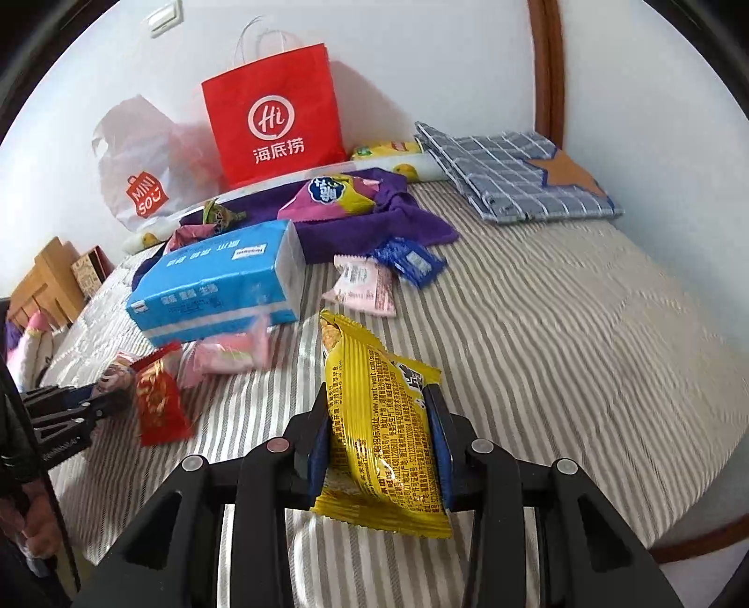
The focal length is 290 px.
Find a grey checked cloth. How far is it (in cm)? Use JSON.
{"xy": [510, 173], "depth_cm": 36.6}
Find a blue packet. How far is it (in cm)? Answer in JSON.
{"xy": [412, 262], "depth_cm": 23.6}
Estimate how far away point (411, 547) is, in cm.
10.1
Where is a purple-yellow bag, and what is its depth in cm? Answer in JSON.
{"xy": [333, 197], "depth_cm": 28.2}
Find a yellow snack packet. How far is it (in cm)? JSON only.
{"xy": [375, 412], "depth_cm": 8.8}
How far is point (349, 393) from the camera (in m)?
0.092
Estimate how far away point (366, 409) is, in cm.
8.9
